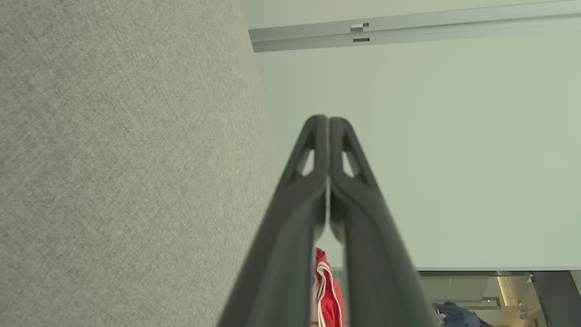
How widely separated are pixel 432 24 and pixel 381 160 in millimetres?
396

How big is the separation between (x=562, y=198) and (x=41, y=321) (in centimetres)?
122.4

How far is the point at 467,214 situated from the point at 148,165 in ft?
3.614

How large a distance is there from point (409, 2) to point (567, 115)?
491 millimetres

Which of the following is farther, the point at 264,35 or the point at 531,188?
the point at 531,188

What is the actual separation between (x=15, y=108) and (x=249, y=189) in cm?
23.4

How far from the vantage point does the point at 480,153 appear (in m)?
0.929

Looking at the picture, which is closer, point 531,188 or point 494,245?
point 531,188

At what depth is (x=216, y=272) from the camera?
11.65 inches

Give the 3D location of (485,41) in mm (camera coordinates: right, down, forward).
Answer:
(395, -243, 700)

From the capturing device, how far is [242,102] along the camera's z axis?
1.107ft

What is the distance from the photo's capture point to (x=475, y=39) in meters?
0.698

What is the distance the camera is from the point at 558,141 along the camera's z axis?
2.869ft

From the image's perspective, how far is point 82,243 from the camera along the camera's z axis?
174mm

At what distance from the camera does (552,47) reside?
0.693 meters

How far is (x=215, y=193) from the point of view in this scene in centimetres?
28.9

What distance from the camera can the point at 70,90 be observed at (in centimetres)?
15.9

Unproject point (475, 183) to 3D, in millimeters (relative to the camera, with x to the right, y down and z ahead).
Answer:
(512, 56, 1013)

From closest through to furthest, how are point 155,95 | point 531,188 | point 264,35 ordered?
point 155,95, point 264,35, point 531,188

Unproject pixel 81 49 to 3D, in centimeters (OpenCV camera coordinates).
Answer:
(-9.0, -5.0, 16.2)

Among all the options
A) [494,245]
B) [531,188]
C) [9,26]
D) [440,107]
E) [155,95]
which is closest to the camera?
[9,26]

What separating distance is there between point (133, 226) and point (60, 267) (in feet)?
0.145
